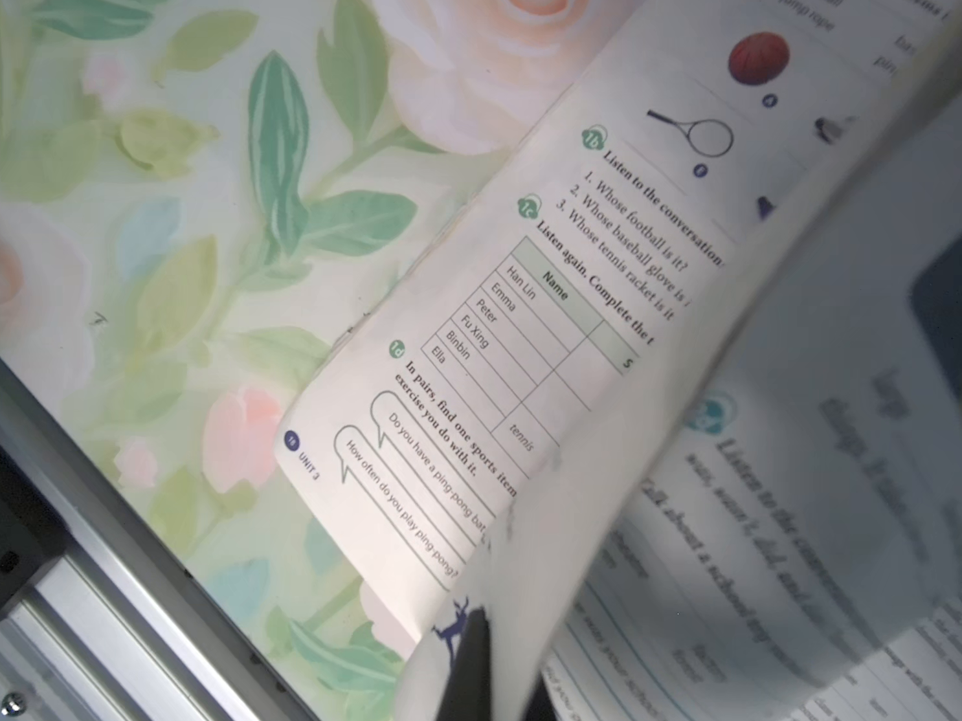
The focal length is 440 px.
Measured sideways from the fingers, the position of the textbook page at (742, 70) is 8 cm right.
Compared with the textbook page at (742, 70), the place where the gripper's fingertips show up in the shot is lower.
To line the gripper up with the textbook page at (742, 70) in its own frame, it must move 11 cm up.
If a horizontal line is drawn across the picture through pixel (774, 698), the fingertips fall above it.
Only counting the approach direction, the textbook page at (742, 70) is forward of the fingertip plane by 10 cm.
